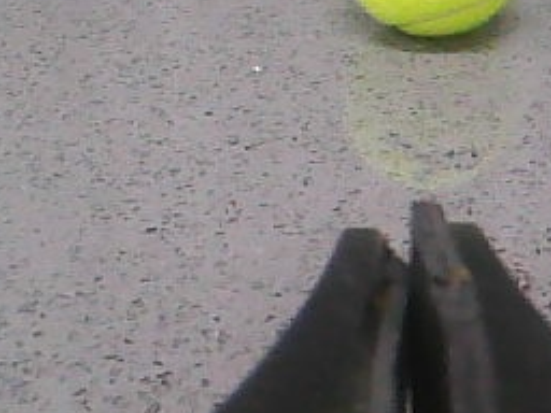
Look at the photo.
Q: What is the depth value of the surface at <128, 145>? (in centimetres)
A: around 32.6 cm
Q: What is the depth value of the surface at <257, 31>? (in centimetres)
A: around 39.8 cm
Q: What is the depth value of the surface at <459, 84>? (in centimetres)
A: around 34.9 cm
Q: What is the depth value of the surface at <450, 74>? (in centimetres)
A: around 35.8 cm
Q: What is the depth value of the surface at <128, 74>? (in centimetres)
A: around 36.9 cm
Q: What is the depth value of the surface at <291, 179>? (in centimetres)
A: around 30.4 cm
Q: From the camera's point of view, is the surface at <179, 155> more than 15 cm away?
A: yes
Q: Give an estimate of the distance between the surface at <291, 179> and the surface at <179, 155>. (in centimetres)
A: around 3.6 cm
